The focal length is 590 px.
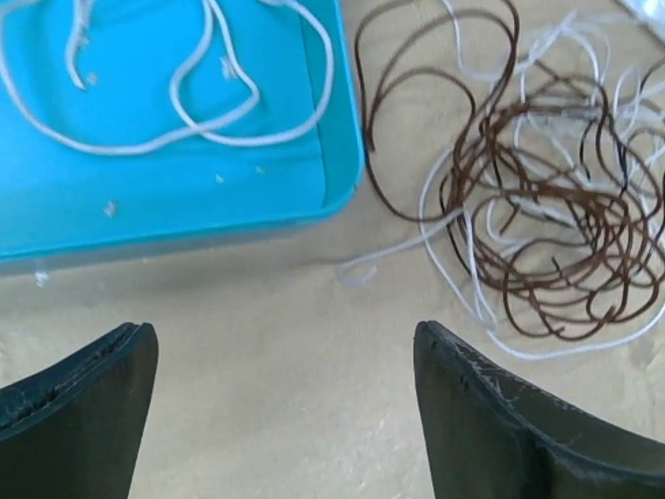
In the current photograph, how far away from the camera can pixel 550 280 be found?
276 millimetres

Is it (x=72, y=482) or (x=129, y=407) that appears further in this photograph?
(x=129, y=407)

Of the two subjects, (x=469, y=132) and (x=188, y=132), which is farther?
(x=469, y=132)

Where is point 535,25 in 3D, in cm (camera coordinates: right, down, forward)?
(10.0, -11.1, 28.9)

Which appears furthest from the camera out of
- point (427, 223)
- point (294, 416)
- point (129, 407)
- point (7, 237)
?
point (427, 223)

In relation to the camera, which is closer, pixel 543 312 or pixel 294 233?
pixel 294 233

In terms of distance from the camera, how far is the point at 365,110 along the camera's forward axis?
0.263m

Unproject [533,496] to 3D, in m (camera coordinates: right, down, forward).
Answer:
(0.025, 0.030, 0.073)

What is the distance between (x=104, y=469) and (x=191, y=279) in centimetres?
13.2

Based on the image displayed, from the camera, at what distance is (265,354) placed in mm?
244

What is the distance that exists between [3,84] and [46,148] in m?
0.030

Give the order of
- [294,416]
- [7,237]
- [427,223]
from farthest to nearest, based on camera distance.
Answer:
[427,223] → [294,416] → [7,237]

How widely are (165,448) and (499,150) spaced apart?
0.194 m

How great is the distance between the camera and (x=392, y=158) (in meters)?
0.265

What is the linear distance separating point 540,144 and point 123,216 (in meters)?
0.196

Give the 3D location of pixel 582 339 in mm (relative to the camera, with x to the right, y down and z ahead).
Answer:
(119, 42, 281)

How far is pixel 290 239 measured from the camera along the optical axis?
0.250 metres

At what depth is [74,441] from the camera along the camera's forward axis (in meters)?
0.095

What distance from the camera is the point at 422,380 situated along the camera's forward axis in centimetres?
14.1

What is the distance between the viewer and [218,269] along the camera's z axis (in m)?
0.241

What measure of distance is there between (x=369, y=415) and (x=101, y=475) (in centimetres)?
15.9

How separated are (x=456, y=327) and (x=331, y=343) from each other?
59 millimetres

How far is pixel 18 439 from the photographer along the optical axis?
0.077 meters
